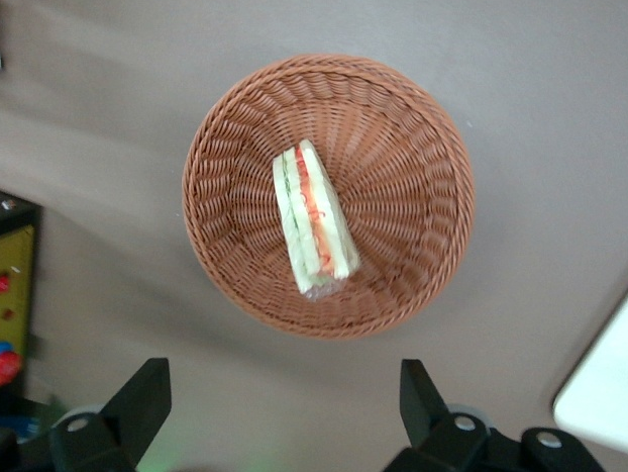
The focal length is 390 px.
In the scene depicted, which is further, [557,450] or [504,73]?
[504,73]

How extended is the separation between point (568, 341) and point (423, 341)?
172 millimetres

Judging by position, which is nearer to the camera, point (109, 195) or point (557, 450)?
point (557, 450)

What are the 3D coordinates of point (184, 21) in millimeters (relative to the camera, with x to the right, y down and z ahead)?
(-132, -219, 400)

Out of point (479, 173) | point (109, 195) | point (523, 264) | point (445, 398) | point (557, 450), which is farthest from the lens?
point (445, 398)

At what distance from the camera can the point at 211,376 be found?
1.799 ft

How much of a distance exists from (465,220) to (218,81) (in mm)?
292

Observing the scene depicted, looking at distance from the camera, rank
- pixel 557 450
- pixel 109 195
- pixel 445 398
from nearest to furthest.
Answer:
pixel 557 450 → pixel 109 195 → pixel 445 398

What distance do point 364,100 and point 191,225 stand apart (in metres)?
0.22

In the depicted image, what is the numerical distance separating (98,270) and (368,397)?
0.40m

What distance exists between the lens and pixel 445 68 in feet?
1.26

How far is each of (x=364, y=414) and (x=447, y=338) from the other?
0.16 meters

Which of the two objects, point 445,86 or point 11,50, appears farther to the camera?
point 11,50

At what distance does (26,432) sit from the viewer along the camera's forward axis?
572 millimetres

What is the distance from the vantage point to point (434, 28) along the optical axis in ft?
1.23

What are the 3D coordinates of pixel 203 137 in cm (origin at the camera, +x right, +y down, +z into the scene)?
(-10.8, -9.6, 38.4)

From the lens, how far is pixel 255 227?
45.4cm

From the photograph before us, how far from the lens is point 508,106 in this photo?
1.280 ft

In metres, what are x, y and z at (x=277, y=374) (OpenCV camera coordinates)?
(-0.050, 0.189, 0.534)

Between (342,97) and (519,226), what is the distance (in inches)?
9.40

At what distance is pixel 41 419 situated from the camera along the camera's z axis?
0.60 m

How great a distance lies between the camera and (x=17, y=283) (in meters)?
0.49

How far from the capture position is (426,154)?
390mm
